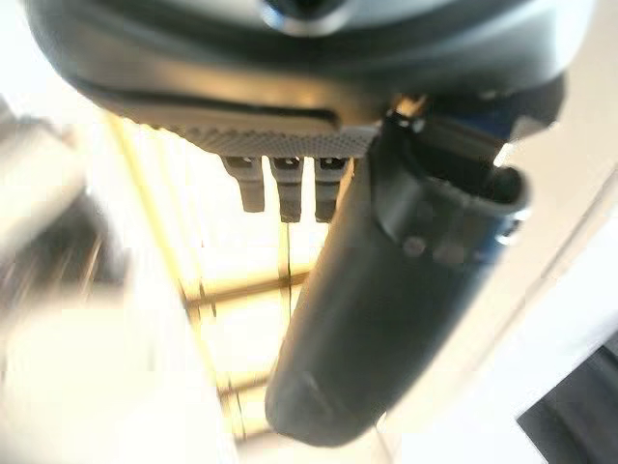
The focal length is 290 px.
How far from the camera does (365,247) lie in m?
0.063

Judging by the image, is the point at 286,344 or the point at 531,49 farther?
the point at 286,344

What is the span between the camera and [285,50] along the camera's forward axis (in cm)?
4.7

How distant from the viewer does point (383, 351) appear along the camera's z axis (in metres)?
0.072

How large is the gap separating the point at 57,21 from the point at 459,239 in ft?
0.250

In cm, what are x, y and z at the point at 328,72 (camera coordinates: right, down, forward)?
(0.1, -2.8, 4.7)

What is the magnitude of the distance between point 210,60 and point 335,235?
42mm

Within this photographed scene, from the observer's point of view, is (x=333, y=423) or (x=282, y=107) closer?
(x=282, y=107)

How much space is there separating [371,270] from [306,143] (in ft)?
0.113

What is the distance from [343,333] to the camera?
0.241 ft

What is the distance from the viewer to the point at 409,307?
2.57 inches

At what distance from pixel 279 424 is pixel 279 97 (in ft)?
0.317

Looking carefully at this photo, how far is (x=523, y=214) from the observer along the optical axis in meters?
0.059

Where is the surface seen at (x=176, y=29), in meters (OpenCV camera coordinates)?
(-0.022, -0.032, 0.044)

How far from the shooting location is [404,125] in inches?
2.11

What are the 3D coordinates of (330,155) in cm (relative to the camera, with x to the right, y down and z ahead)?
(0.2, -2.4, 7.9)

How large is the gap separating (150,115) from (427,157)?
2.16 inches

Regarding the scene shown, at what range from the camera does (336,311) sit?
0.072 meters

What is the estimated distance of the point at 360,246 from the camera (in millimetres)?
64

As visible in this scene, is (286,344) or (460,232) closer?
(460,232)

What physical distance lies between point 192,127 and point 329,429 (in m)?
0.090
